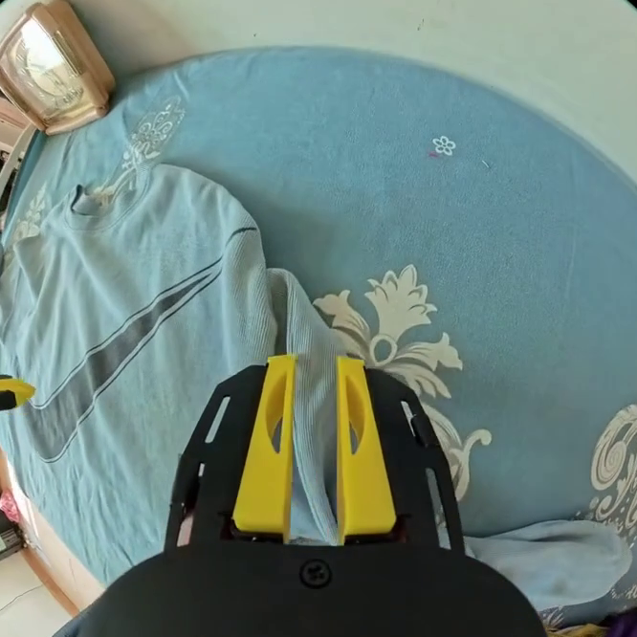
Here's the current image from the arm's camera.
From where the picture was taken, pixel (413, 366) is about 20cm away.
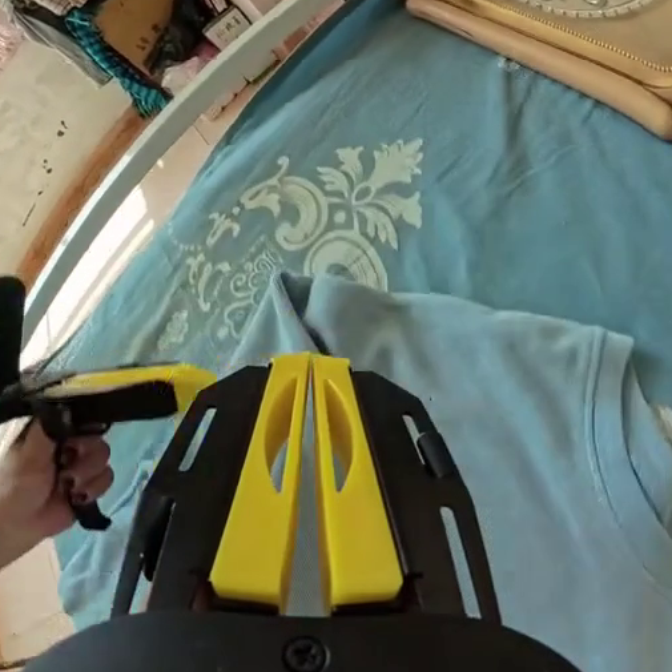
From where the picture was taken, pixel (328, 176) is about 34cm away.
